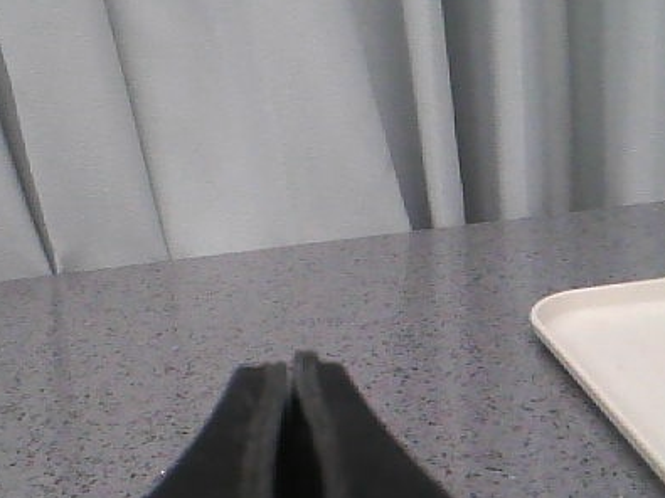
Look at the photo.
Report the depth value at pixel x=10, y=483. 34.4 cm.
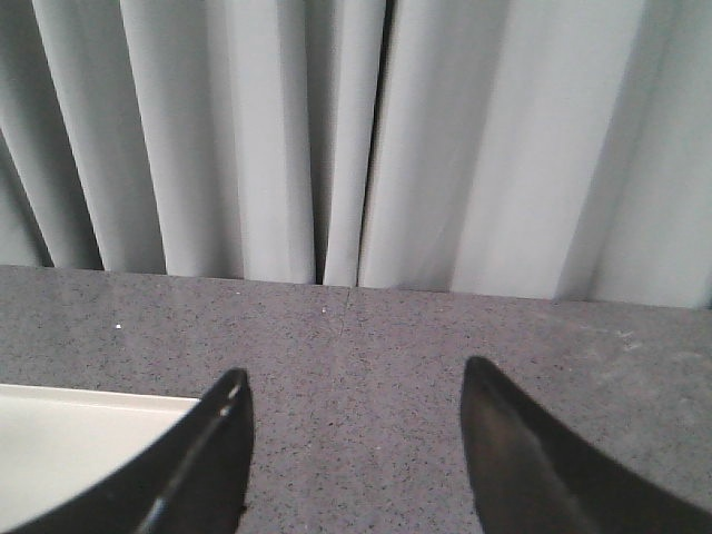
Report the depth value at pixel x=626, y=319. 62.1 cm.
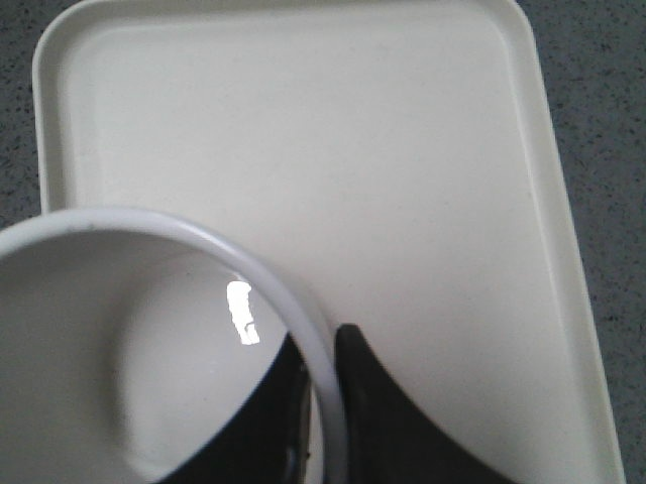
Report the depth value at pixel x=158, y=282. 16.9 cm.
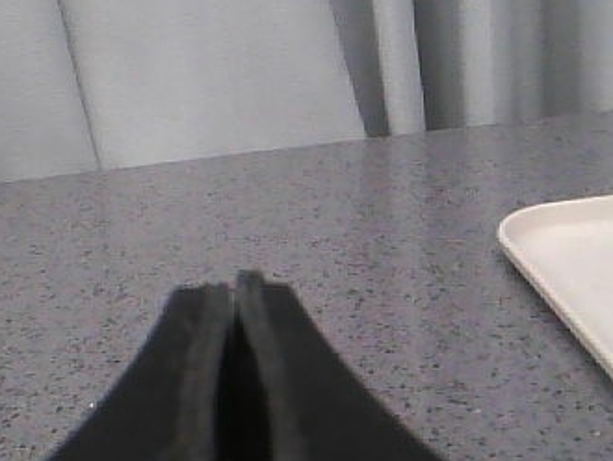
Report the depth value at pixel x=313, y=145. 64.2 cm.
